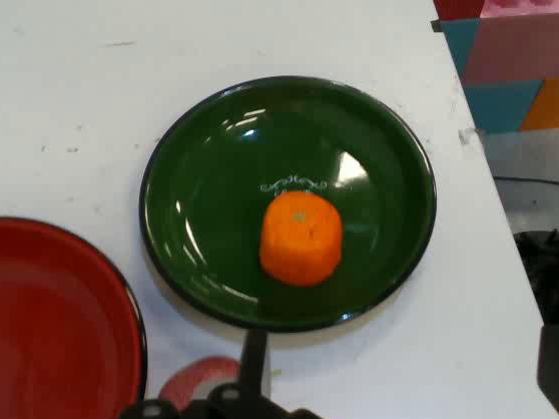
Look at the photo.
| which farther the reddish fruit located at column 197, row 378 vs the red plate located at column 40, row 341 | the red plate |
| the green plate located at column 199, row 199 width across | 21.9 cm |
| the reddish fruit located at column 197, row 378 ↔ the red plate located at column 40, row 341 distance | 13.7 cm |
